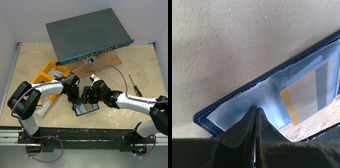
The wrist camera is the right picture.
Q1. How far forward, along the gripper's axis, is the holder seen at column 338, row 45 from the tips of the jaws? Tell me briefly.
A1. Still 3.7 cm.

Q2. How far is the holder seen at column 338, row 45 displaced sideways from the gripper fingers? Tell me briefly.
A2. 7.5 cm right, approximately.

